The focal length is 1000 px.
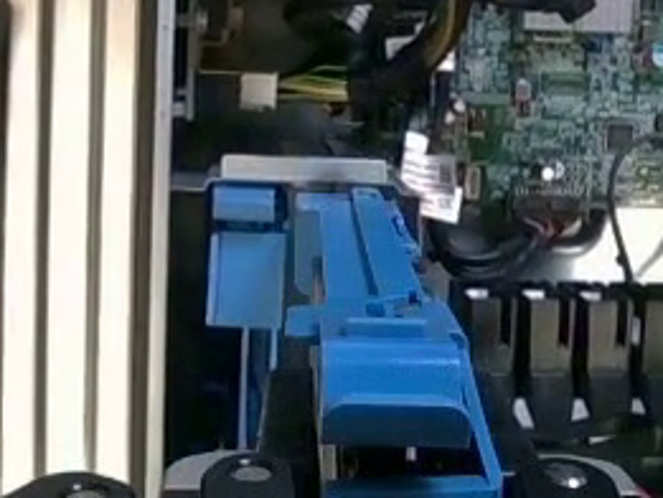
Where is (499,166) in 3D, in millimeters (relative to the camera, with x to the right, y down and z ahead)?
(69, -35, 416)

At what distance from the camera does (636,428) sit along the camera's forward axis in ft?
1.161

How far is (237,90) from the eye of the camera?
0.284 m

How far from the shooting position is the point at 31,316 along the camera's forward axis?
0.425 metres

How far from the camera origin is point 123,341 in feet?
1.400

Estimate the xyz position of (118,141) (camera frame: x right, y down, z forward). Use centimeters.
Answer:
(-8.9, -4.5, 41.3)

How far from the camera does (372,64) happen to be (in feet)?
1.103

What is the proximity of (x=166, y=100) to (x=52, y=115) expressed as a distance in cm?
18.0

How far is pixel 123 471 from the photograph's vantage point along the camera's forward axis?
437 mm

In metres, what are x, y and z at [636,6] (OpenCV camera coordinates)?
(0.126, -0.100, 0.407)

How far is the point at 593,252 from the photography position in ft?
1.426

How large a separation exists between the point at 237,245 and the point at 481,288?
0.396 feet

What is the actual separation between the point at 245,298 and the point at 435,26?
0.385 feet

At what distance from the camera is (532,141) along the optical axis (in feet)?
1.362

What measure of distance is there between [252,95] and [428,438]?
0.687ft

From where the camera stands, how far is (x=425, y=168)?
0.351 metres

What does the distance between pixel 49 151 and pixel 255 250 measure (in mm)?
175
